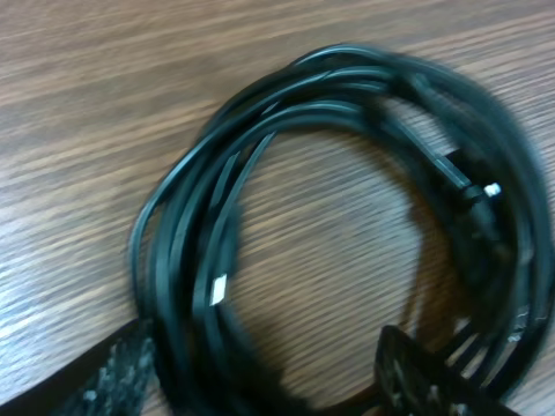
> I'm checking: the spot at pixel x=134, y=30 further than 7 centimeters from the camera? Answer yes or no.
yes
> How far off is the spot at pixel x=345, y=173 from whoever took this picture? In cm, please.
It's about 13 centimeters away.
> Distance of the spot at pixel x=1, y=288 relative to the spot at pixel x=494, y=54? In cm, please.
Best guess: 19 centimeters.
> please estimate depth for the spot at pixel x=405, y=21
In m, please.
0.14 meters or so.
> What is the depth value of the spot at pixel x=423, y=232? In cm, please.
The depth is 13 centimeters.
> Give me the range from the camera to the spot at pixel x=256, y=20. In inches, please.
Its depth is about 5 inches.
